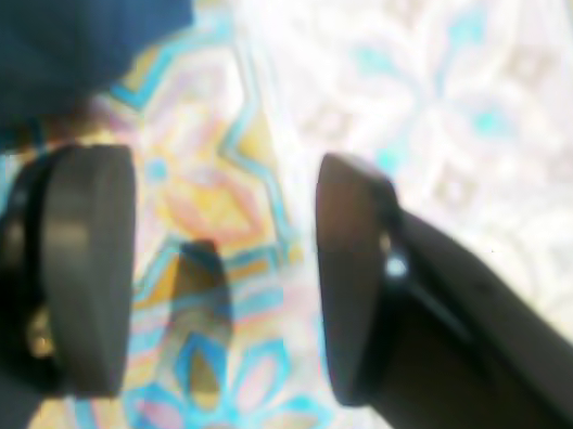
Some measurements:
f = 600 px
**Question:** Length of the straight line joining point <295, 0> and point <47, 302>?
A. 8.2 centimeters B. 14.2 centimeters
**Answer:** B. 14.2 centimeters

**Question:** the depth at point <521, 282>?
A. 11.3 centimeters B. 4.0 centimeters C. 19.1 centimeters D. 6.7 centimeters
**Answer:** C. 19.1 centimeters

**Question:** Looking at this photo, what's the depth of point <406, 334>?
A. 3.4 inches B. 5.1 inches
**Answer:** A. 3.4 inches

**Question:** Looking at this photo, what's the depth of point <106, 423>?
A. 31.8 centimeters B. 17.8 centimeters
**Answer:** B. 17.8 centimeters

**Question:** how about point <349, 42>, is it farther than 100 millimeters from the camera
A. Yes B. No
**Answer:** A. Yes

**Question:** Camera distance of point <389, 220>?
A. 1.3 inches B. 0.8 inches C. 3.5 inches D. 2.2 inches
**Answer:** C. 3.5 inches

